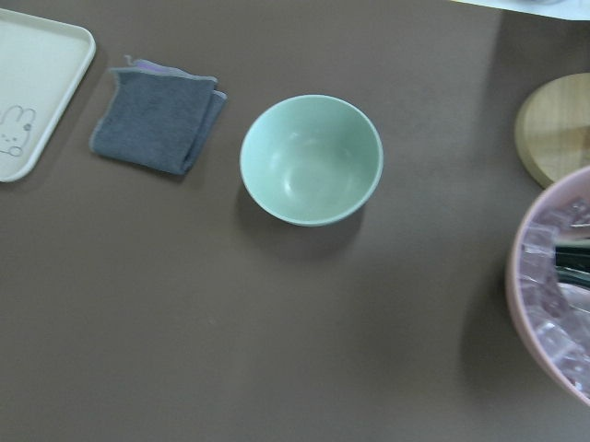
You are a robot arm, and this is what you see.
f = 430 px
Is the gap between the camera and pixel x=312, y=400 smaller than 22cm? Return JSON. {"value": false}
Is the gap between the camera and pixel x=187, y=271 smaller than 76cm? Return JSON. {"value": true}
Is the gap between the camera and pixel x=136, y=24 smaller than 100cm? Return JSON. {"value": true}
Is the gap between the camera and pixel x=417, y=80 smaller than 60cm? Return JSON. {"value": true}
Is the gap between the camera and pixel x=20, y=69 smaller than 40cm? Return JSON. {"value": false}
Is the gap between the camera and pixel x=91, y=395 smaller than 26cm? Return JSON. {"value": false}
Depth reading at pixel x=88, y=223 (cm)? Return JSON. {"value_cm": 46.7}
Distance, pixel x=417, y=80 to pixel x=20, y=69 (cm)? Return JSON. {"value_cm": 49.5}
